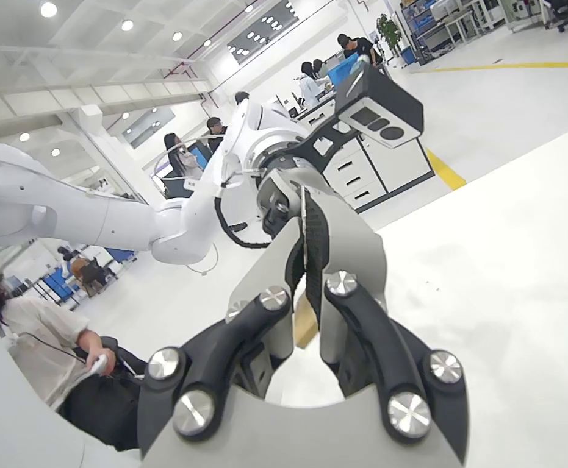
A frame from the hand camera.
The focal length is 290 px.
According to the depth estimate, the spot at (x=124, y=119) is 5417 millimeters from the camera.
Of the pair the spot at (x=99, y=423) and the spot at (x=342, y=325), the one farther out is the spot at (x=99, y=423).
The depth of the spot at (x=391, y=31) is 4615 millimeters.
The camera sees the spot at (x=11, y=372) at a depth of 329 millimeters.
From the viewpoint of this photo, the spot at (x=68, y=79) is 4315 millimeters away.
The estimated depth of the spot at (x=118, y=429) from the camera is 991 millimeters.
